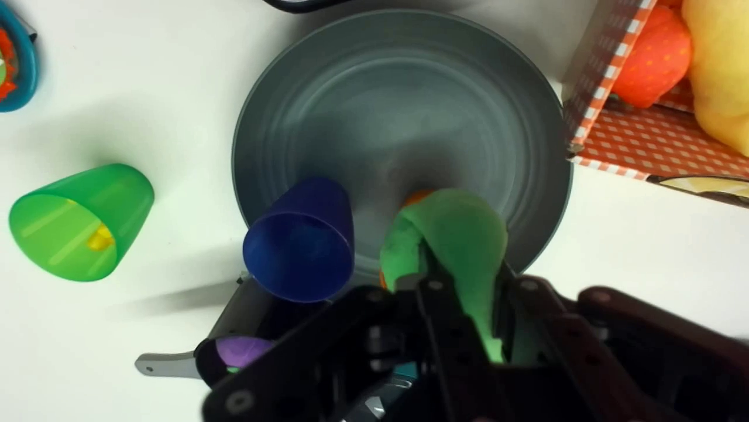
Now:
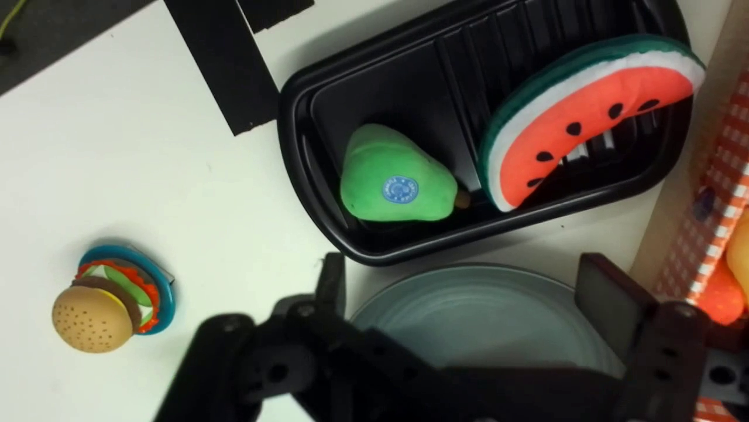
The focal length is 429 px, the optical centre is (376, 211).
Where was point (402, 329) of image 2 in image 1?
[320, 117]
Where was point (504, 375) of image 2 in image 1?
on the gripper
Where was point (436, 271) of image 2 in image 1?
[363, 14]
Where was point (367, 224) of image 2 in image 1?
out of view
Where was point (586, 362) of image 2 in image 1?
[514, 164]
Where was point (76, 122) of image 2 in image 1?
out of view
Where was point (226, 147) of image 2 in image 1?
out of view
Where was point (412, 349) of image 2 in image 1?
[330, 144]
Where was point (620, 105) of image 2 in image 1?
out of view
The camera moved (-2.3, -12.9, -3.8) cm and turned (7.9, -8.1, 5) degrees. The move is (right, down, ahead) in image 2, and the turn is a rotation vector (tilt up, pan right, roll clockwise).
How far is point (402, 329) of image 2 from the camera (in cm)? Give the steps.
In image 1: (320, 117)
Lens distortion: small
Without the rotation = (320, 117) rotated by (-7.9, 8.1, -5) degrees = (376, 181)
Disparity in y = 181 - 329 = -148 px
Pixels from centre = 181 - 211 = -30 px
Depth = (focal length × move down - pixels from centre × move ahead) / disparity = (429 × (-12.9) - (-30) × (-3.8)) / (-148) = (-5534.1 - 114) / (-148) = -5648.1 / (-148) = 38.2 cm
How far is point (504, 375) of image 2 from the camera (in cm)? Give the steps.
In image 1: it moves with the camera, so can't triangulate
Depth by eye ≈ 9.3 cm
